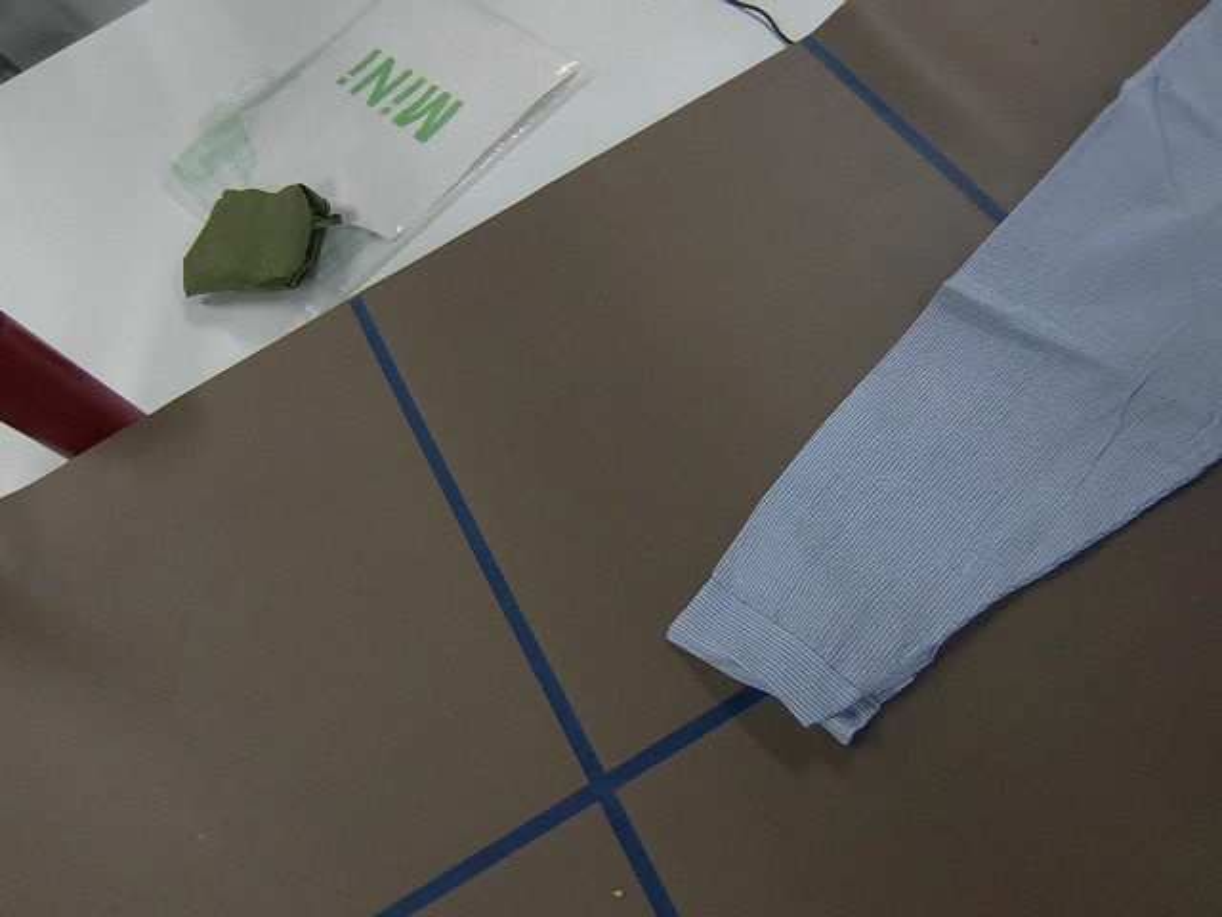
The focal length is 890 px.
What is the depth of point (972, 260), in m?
0.571
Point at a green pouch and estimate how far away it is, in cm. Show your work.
Location: (260, 237)
Edges: (194, 242), (324, 234)
Size in the image = sqrt((324 - 194)^2 + (242 - 234)^2) = 130 px
Physical size: about 12.4 cm
Depth = focal length * physical size / size in the image = 890 * 12.4 / 130 = 84.9 cm
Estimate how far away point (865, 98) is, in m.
0.649
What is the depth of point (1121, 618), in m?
0.468
